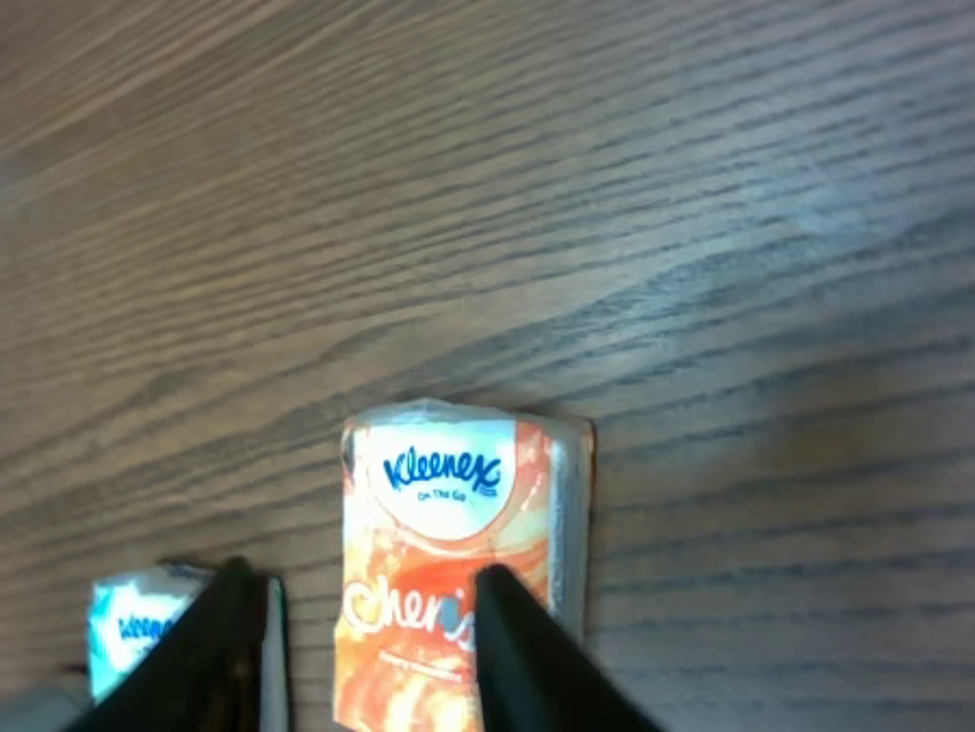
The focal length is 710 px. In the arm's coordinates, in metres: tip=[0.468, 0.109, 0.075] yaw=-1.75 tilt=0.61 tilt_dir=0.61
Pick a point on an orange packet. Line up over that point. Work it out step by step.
Orange packet: at (466, 475)
Going straight down, the gripper lands at: (489, 520)
Gap right in the image ≈ -0.005 m
Gap up in the image ≈ 0.008 m
Image right, in the arm's axes = (cos(yaw), sin(yaw)) = (cos(-1.75), sin(-1.75)) = (-0.178, -0.984)
Image up, in the arm's axes = (-sin(yaw), cos(yaw)) = (0.984, -0.178)
Move = gap right × image right + gap up × image up = -0.005 × (-0.178, -0.984) + 0.008 × (0.984, -0.178) = (0.009, 0.003) m
Goal = tip + move = (0.468, 0.109) + (0.009, 0.003) = (0.477, 0.112) m
Length of the move = √(0.009² + 0.003²) = 0.009 m
Lined up before moving (within 0.02 m)? 0.009 < 0.02, so yes
